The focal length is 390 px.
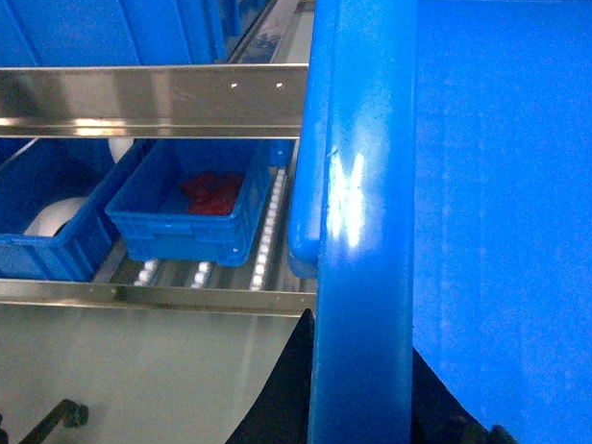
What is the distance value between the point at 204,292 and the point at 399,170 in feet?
2.935

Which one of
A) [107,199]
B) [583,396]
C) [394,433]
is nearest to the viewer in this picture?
[394,433]

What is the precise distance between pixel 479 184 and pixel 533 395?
120 mm

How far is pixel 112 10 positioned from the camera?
44.7 centimetres

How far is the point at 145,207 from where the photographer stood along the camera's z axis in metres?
1.061

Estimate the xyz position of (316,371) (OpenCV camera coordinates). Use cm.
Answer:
(0.3, 2.4, 6.2)

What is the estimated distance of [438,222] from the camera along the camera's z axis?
22.6 cm

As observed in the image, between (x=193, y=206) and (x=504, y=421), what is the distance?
3.331 feet

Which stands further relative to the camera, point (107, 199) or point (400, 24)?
point (107, 199)

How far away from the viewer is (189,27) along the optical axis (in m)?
0.451

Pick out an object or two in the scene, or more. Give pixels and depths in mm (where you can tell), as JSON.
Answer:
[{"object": "smaller blue box", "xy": [190, 200], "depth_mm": 1159}, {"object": "blue crate", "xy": [104, 28], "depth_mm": 463}, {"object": "steel rail", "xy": [142, 99]}]

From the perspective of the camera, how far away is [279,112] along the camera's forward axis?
1.659 feet

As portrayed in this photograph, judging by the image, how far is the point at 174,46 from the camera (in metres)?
0.465

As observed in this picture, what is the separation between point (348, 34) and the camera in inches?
2.93

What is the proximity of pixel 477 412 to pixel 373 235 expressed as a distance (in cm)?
18.4

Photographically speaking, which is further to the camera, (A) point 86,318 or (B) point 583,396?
(A) point 86,318

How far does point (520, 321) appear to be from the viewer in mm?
212

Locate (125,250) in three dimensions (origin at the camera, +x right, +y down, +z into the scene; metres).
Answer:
(-0.448, 0.076, 1.032)
